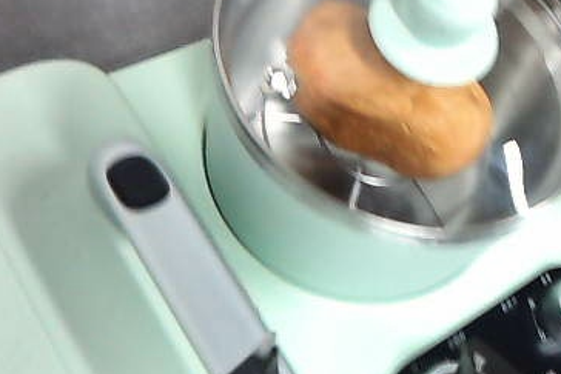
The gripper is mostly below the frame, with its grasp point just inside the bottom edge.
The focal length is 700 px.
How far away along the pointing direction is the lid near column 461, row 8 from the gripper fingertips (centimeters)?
About 14.1 cm along the axis.
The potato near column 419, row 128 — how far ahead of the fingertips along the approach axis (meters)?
Around 0.161 m forward.
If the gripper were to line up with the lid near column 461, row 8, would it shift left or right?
Right, as far as I can tell.
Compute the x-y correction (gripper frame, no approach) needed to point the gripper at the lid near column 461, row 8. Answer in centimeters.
The gripper should go 2.9 cm right and 4.8 cm up.
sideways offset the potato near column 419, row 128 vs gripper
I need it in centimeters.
It's 1.8 cm right.
